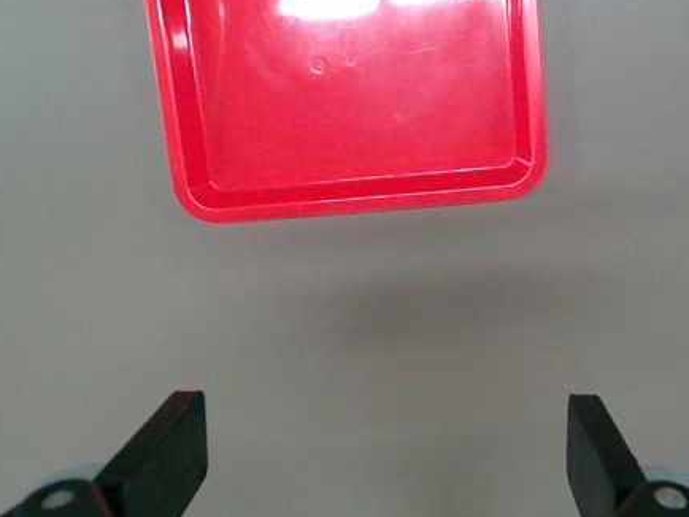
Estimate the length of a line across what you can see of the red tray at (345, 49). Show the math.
Actual size ≈ 33.1 cm
Opposite edges: (157, 71), (539, 40)
Size in pixels = √((539 − 157)² + (71 − 40)²) = 383 px
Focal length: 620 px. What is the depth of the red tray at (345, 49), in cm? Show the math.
Distance = focal length × actual size / size in pixels = 620 × 33.1 / 383 = 53.6 cm
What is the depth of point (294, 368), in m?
0.598
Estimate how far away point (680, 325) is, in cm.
58.5
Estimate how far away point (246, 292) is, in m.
0.587
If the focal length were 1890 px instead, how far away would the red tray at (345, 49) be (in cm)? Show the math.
Distance = focal length × actual size / size in pixels = 1890 × 33.1 / 383 = 163.3 cm
